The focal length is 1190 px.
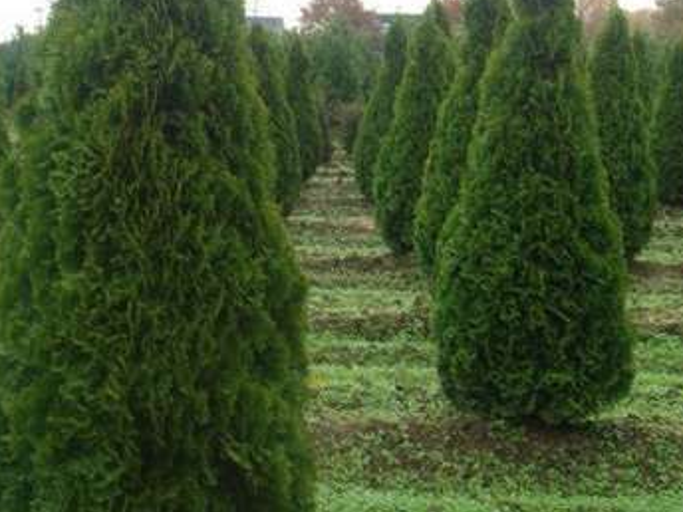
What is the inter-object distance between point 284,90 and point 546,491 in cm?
2016

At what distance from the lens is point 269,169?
527cm

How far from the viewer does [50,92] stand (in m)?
5.12

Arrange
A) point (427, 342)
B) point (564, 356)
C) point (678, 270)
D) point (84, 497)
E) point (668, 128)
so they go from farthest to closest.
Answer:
point (668, 128) > point (678, 270) > point (427, 342) > point (564, 356) > point (84, 497)

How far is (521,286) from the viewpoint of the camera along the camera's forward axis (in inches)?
400

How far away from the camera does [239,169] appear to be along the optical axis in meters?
5.14

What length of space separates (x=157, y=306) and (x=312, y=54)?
4223cm

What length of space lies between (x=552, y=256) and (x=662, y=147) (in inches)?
697

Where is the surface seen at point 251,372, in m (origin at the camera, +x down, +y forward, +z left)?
(0.50, 5.11, 0.39)

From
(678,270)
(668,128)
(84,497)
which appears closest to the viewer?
(84,497)

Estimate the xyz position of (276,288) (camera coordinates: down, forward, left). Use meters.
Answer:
(0.14, 5.21, 0.28)

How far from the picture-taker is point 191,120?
5012 mm

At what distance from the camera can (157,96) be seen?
4988 millimetres

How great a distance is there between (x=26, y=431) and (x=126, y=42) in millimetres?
1681

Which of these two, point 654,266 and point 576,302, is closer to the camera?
point 576,302

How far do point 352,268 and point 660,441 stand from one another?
9.83 m

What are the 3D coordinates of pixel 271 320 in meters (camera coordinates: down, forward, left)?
(0.28, 5.13, 0.30)

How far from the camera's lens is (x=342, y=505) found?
8515mm

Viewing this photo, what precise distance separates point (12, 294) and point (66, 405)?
0.60 meters

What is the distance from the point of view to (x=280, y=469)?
506 centimetres

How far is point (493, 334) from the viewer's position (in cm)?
1026

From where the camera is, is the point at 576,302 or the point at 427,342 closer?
the point at 576,302

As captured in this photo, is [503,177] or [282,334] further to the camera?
[503,177]
